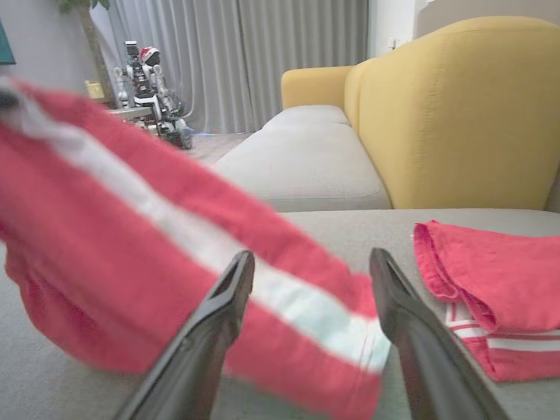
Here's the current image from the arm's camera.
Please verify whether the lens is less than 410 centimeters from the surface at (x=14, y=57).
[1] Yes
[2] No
1
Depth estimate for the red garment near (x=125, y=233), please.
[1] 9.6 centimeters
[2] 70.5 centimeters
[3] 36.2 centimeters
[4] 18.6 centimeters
4
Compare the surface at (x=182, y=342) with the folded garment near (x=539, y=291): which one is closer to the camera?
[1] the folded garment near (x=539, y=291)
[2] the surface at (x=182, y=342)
2
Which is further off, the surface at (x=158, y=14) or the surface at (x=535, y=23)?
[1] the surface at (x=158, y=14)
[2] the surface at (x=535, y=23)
1
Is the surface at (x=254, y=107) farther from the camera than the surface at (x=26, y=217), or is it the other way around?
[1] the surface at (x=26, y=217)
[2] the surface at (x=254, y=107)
2
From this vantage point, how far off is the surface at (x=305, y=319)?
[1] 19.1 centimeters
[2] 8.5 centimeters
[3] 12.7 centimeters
1
